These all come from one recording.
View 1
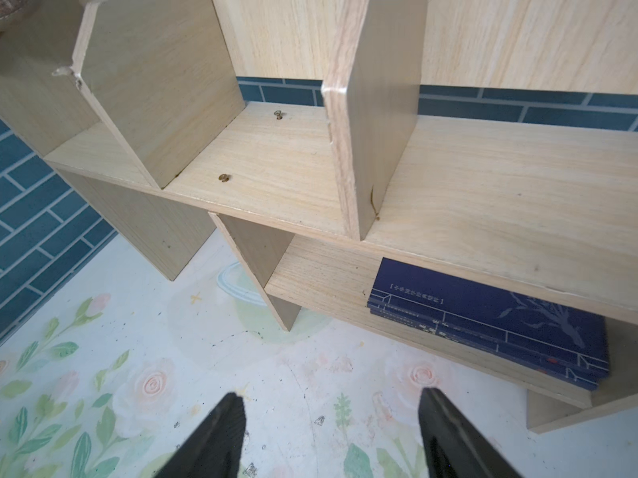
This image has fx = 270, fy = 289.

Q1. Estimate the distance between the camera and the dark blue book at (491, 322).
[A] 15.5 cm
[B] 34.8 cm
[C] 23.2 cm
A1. [C]

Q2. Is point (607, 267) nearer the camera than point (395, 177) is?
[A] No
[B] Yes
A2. [B]

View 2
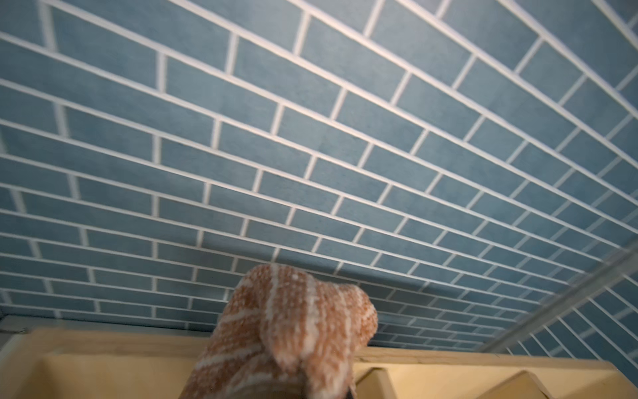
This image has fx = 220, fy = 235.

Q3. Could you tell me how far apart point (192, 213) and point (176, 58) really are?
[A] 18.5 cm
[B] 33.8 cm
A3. [A]

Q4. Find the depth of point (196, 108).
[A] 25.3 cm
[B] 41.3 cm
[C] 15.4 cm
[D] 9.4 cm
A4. [A]

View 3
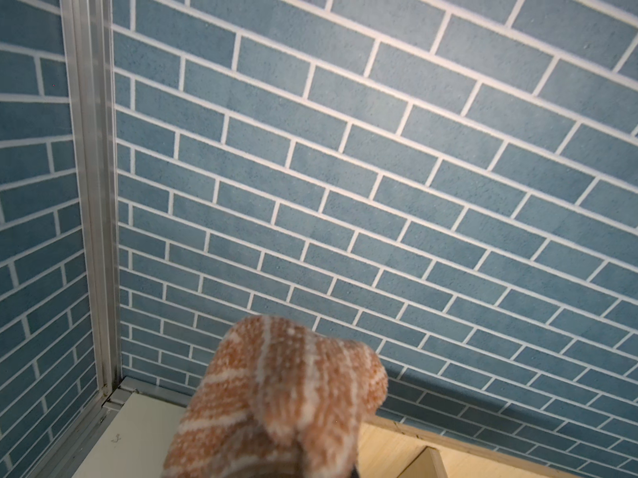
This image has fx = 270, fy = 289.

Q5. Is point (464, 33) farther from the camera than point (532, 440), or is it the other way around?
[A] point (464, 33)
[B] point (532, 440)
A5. [B]

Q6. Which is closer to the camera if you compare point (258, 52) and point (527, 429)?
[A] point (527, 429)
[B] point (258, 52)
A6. [B]

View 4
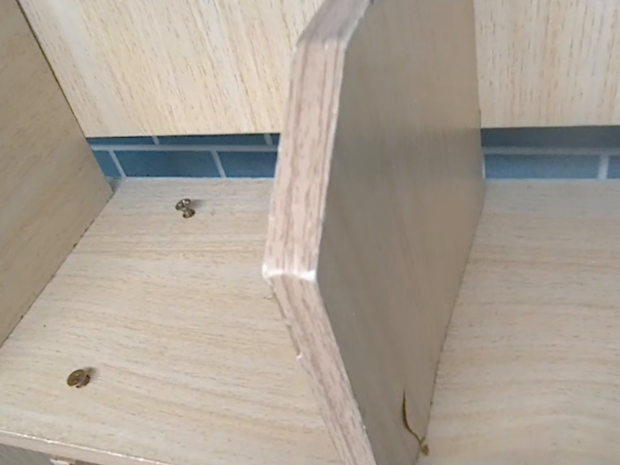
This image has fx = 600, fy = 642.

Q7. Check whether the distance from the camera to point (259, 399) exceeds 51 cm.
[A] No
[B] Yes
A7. [A]

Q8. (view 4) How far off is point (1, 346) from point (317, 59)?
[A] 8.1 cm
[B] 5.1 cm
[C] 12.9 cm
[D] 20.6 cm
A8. [D]

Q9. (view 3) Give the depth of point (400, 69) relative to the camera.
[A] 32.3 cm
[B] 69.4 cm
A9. [A]

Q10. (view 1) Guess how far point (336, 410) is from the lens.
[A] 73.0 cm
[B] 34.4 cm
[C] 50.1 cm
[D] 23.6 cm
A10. [B]

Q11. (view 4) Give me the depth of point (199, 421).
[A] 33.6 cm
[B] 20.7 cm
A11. [B]

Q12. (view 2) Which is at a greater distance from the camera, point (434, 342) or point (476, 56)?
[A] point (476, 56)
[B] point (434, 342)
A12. [B]

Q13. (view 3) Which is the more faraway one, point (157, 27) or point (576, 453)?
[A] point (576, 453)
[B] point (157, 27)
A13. [A]

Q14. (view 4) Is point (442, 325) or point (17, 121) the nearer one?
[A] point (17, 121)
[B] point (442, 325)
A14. [B]

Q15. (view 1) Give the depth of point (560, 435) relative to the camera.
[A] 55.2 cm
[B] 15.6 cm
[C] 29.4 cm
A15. [C]

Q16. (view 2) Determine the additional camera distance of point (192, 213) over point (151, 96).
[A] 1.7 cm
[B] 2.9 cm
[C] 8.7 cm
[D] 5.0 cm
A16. [C]

